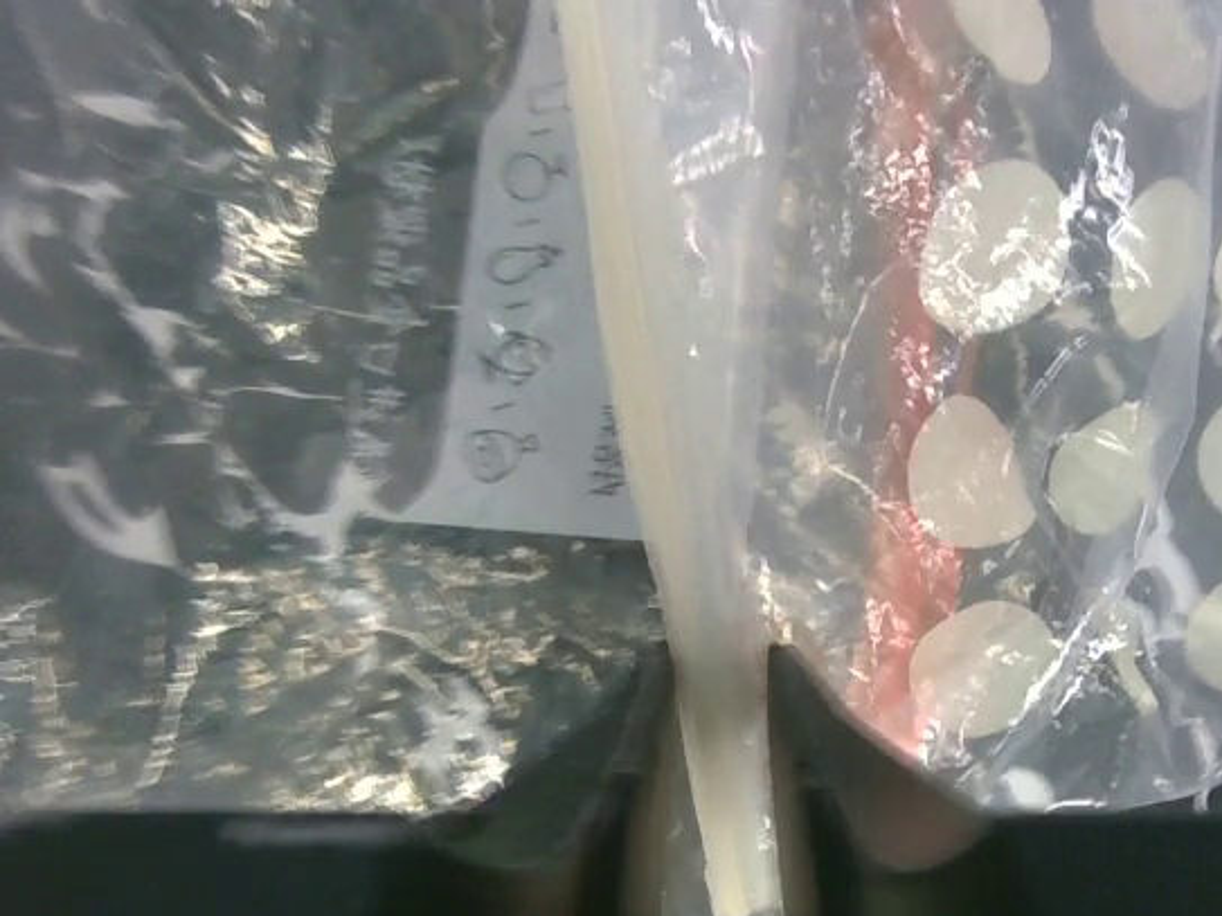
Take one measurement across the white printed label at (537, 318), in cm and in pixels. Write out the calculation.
Real span: about 8.9 cm
Edges: (521, 529), (560, 46)
Apparent span = sqrt((560 - 521)^2 + (529 - 46)^2) = 485 px
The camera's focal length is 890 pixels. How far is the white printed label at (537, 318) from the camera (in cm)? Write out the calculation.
Distance from the camera = focal length * real span / apparent span = 890 * 8.9 / 485 = 16.3 cm
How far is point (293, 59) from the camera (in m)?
0.152
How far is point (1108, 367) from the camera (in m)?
0.187
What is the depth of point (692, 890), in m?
0.180
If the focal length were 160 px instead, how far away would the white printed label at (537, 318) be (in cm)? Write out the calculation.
Distance from the camera = focal length * real span / apparent span = 160 * 8.9 / 485 = 2.9 cm
